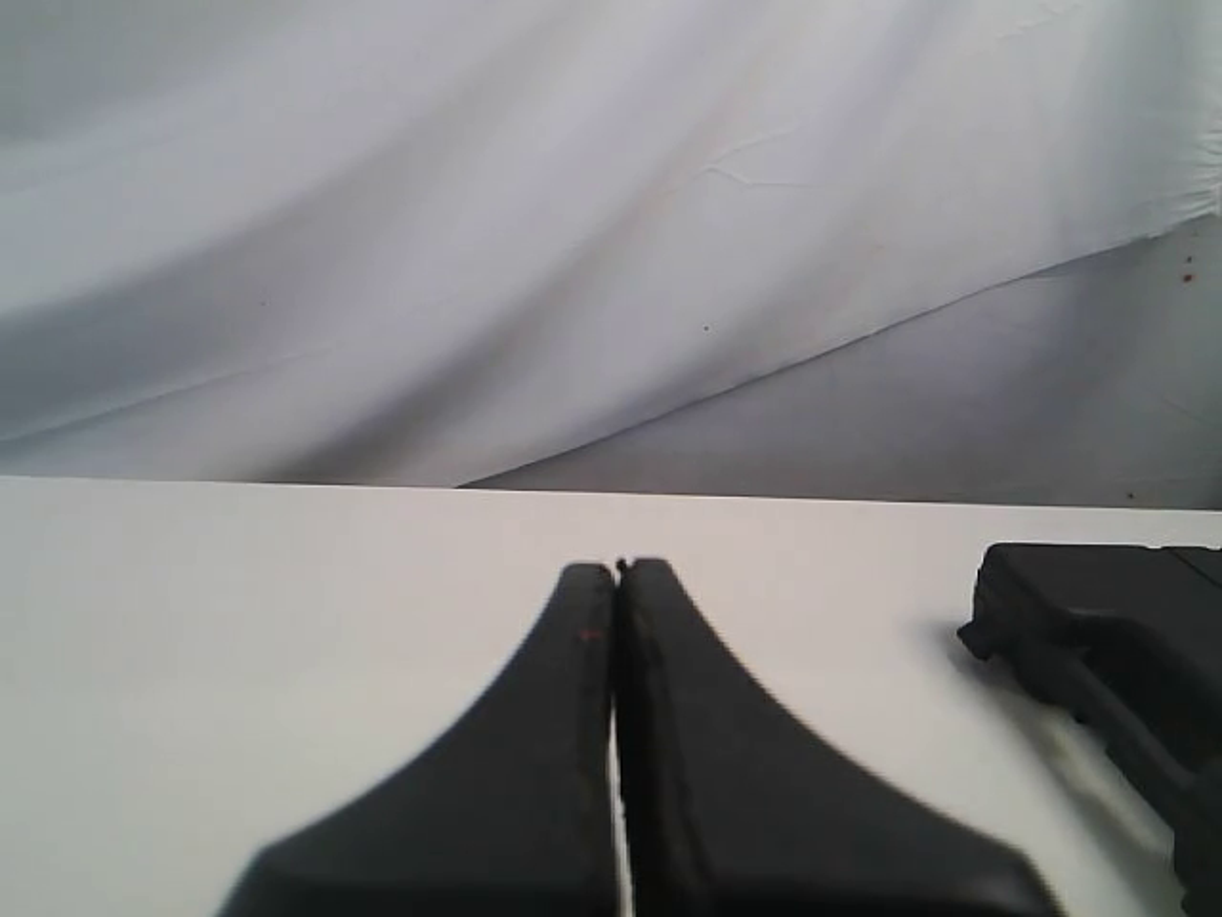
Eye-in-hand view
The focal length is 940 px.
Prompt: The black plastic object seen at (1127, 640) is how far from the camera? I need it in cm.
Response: 47.1

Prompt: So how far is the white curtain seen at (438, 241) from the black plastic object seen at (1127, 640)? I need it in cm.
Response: 62.2

